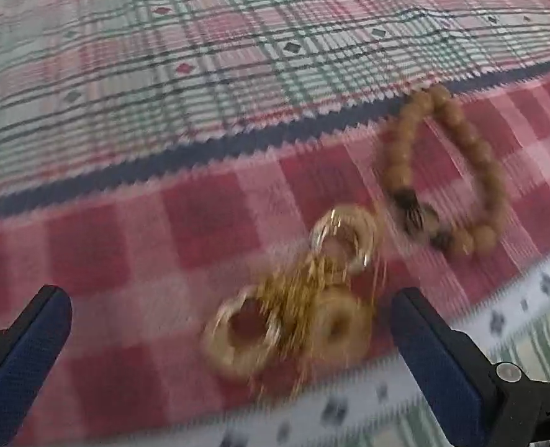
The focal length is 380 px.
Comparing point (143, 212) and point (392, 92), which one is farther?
point (392, 92)

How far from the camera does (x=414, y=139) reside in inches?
5.97

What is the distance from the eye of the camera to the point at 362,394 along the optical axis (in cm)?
11.1

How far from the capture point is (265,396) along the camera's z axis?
0.11m

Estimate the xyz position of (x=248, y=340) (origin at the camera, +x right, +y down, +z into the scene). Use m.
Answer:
(-0.007, 0.036, 0.113)

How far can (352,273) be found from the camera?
125 mm

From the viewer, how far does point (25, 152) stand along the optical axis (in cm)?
13.3

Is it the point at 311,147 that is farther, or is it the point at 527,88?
the point at 527,88

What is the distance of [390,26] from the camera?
187mm

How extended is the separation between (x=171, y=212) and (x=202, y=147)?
0.03 m

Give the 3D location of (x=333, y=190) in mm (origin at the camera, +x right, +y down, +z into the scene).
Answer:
(22, -12, 140)

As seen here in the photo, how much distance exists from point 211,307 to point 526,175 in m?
0.15

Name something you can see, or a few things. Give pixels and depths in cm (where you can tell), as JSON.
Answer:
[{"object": "patchwork quilt", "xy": [120, 69], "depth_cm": 15.6}, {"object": "brown beaded bracelet", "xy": [449, 174]}]

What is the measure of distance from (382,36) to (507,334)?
6.17 inches

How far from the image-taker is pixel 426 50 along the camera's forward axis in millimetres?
181

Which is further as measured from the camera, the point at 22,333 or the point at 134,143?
the point at 134,143

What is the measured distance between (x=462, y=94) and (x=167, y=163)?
0.15 m

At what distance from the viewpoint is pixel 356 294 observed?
123 mm
